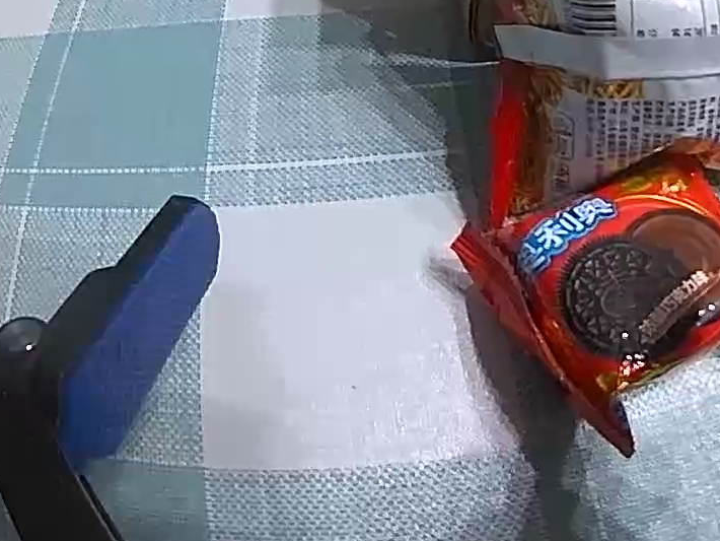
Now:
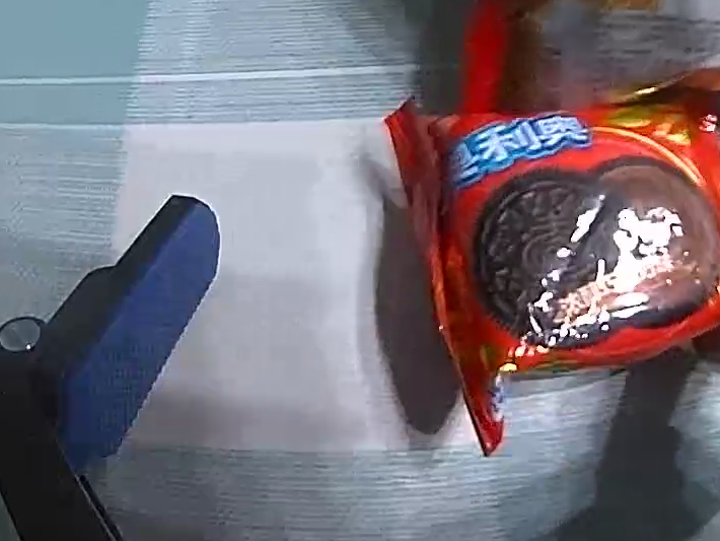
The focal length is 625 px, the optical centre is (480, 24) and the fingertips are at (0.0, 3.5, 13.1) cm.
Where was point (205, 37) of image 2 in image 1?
[264, 131]
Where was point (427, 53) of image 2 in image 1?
[456, 138]
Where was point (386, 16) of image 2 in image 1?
[419, 109]
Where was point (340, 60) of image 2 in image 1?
[384, 148]
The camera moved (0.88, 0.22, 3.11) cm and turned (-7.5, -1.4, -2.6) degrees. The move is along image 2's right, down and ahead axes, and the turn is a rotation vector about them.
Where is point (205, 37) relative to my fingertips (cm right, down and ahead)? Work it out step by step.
Same point in image 1: (264, 131)
Lens distortion: too large to triangulate
Depth by eye ≈ 14.0 cm
Right of the camera ≈ -6.6 cm
Down from the camera ≈ 0.3 cm
From the fingertips = (right, down, depth) - fingertips = (-6.6, 0.3, 14.0) - (0.0, 3.5, 13.1) = (-6.6, -3.2, 0.9) cm
Would the fingertips close on that exact spot? no
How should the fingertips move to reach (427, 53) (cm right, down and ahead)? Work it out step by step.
Same point in image 1: (456, 138)
Lens distortion: small
Without the rotation = (456, 138) rotated by (7.5, 1.4, 2.6) degrees = (468, 54)
Disparity in x = 468 - 427 = 41 px
Pixels from centre = 468 - 480 = -12 px
Depth = (focal length × move right - pixels from centre × move ahead) / disparity = (625 × 0.88 - (-12) × 3.11) / 41 = (550 - (-37.32)) / 41 = 587.32 / 41 = 14.3 cm
Right of the camera = (x - centre x) × depth / focal length = (427 - 480) × 14.3 / 625 = -1.2 cm
Down from the camera = (y - centre y) × depth / focal length = (53 - 24) × 14.3 / 625 = 0.7 cm
From the fingertips = (right, down, depth) - fingertips = (-1.2, 0.7, 14.3) - (0.0, 3.5, 13.1) = (-1.2, -2.8, 1.2) cm
Would the fingertips close on that exact spot? no
